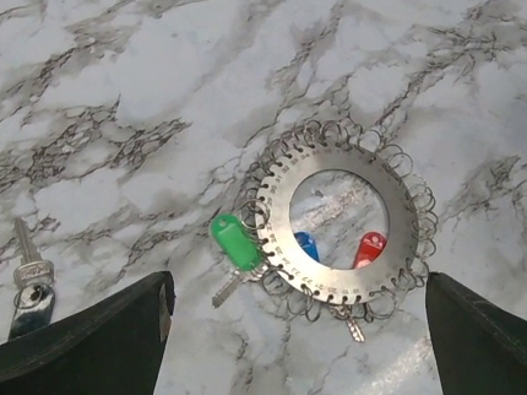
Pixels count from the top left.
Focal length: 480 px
If the green key at (x=229, y=233) slid straight toward the gripper, which way would it move across this image, right or left?
right
From the camera's perspective, should a hand pushing the green key at (x=229, y=233) sideways toward the gripper start on its right or left side?
left
